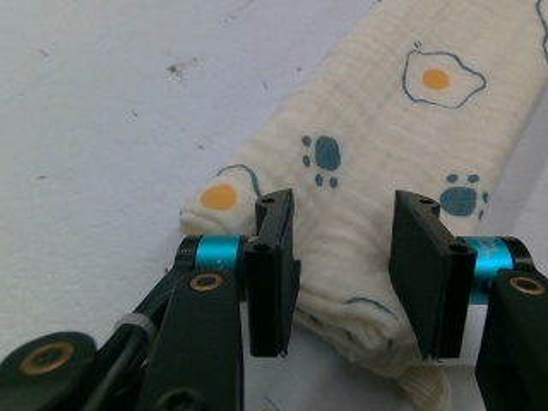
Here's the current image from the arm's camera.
Input: the depth at the surface at (369, 391)?
(a) 4 inches (b) 2 inches
Output: (a)
Input: Camera-to-surface at (372, 321) range?
(a) 3 inches (b) 7 inches
Output: (a)
Input: Find the distance between the surface at (137, 96) and the camera.
(a) 3 inches (b) 6 inches
Output: (b)
